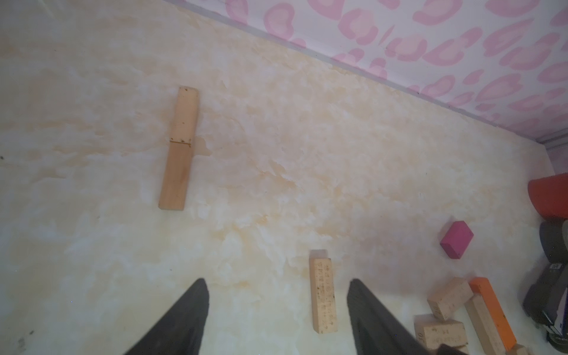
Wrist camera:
Before I do anything, I need to know how wide the single dotted light-wood block at (322, 295) is. Report lengths in metres. A rough figure will do. 0.03 m wide.
